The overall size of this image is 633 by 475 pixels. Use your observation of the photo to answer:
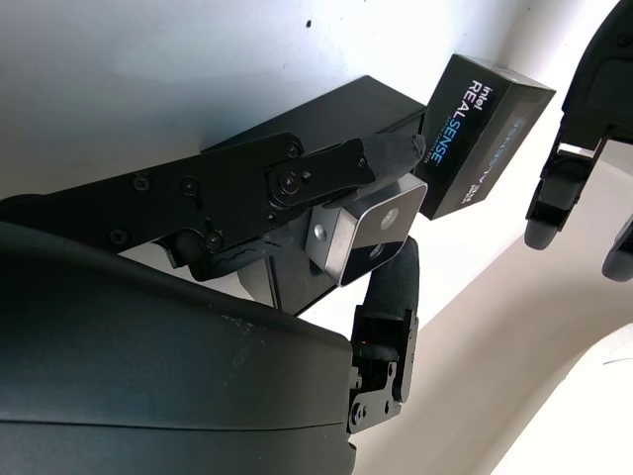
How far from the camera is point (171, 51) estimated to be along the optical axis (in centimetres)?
11.6

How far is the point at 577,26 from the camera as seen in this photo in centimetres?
32.3

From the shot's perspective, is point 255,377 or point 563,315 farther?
point 563,315

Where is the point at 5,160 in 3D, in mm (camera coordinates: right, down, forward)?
(-86, -21, 103)

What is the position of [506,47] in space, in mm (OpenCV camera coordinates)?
(122, -128, 259)

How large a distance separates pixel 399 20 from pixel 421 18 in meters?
0.017

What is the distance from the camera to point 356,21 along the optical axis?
158 mm

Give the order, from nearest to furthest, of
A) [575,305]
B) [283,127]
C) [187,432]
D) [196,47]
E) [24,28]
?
[187,432] < [24,28] < [196,47] < [283,127] < [575,305]

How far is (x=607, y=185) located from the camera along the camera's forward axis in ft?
2.818

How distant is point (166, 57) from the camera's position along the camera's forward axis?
4.56 inches

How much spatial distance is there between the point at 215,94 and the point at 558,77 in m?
0.369

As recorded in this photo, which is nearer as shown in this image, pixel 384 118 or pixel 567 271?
pixel 384 118

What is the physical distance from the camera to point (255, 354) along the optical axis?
2.83 inches

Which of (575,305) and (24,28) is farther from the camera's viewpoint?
(575,305)

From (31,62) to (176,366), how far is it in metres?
0.087

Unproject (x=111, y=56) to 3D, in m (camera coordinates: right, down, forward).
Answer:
(-0.059, -0.050, 0.106)

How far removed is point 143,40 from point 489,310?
0.881 meters

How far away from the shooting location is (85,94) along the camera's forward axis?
107mm

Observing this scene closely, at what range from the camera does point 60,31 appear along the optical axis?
95mm

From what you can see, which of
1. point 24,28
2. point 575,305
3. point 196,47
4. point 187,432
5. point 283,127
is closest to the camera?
point 187,432

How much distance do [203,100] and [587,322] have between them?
952 millimetres

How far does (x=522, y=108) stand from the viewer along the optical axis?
236 mm

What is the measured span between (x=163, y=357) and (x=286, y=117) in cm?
12.2
